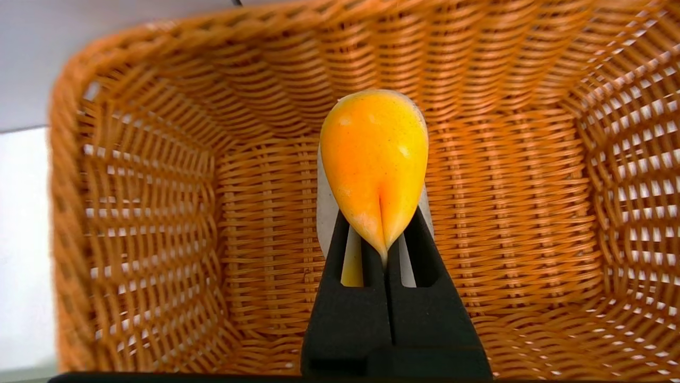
Prompt: which is deeper the spot at (486, 116) or the spot at (458, 64)
Response: the spot at (486, 116)

Prompt: Looking at this photo, what's the depth of the spot at (253, 58)?
Response: 15.6 centimetres

Prompt: Give the 3D distance separating the spot at (271, 366) and the spot at (486, 116).
Response: 19.1 centimetres

Prompt: the depth at the spot at (181, 73)?
Response: 15.7 centimetres

Prompt: Please estimate how far the spot at (253, 58) lies from the spot at (458, 64).
Response: 10.2 centimetres

